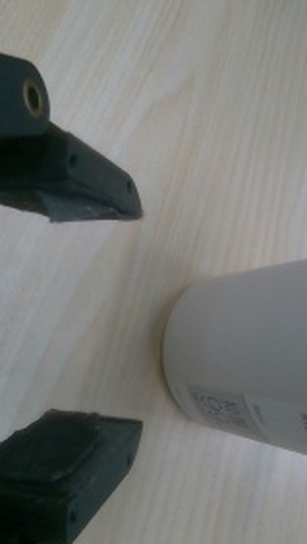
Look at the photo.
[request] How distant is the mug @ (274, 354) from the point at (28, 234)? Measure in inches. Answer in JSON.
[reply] {"value_in": 3.9}
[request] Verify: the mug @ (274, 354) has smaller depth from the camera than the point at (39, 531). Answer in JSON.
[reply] {"value": false}
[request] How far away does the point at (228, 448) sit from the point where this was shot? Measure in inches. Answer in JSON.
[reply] {"value_in": 8.2}
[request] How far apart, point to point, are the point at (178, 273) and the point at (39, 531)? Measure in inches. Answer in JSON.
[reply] {"value_in": 5.7}
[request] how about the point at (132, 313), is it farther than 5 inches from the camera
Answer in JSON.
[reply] {"value": true}
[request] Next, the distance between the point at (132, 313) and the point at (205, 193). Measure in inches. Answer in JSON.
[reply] {"value_in": 3.1}
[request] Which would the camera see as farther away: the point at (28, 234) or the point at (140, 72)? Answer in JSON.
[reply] {"value": "point at (140, 72)"}
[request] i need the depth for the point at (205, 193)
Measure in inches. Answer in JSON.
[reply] {"value_in": 8.7}
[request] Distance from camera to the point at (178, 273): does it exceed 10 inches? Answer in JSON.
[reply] {"value": false}
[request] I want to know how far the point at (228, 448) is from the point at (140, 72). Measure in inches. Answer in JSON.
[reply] {"value_in": 7.5}
